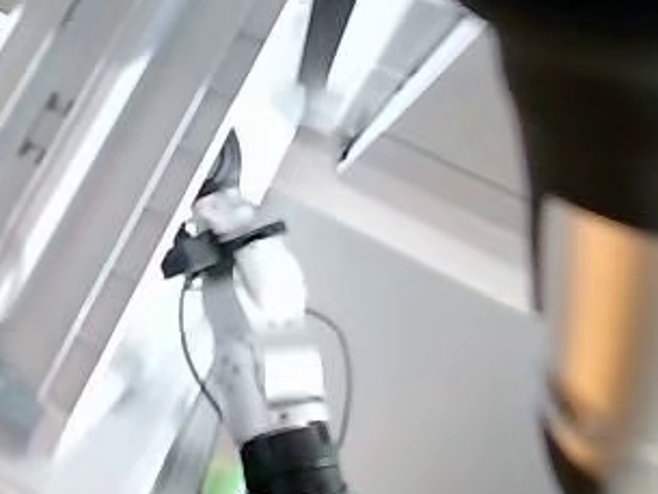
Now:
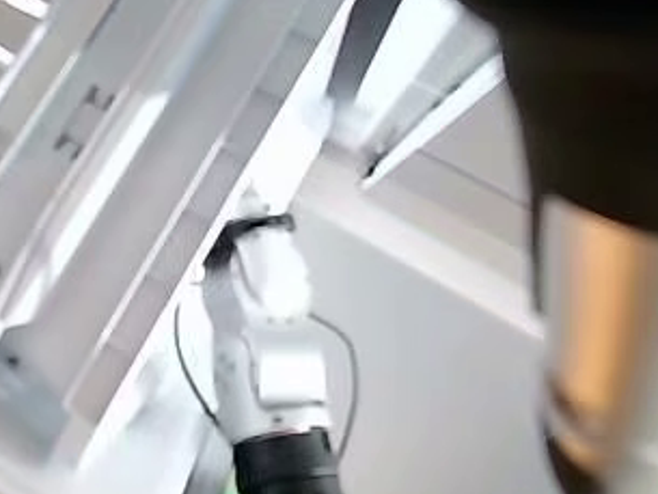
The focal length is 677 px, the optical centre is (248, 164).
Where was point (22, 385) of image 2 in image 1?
[2, 382]
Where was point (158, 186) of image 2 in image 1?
[120, 186]
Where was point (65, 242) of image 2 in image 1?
[33, 243]
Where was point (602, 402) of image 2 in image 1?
on the gripper
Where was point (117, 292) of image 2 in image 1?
[85, 289]
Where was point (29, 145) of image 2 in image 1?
out of view
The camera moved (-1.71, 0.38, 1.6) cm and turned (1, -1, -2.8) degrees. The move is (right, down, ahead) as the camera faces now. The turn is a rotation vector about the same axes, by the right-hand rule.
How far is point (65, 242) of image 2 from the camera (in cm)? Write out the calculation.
Match in image 1: (33, 243)
Lens distortion: small
Corrected for the turn = (33, 243) rotated by (-1, 1, 2.8) degrees = (42, 244)
Disparity in x = 42 - 65 = -23 px
Pixels from centre = 42 - 248 = -206 px
Depth = (focal length * move right - pixels from centre * move ahead) / disparity = (677 * (-1.71) - (-206) * 1.6) / (-23) = (-1157.67 - (-329.6)) / (-23) = -828.07 / (-23) = 36.0 cm
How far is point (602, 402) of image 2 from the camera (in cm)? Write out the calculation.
Match in image 1: it moves with the camera, so can't triangulate
Depth by eye: about 9.1 cm
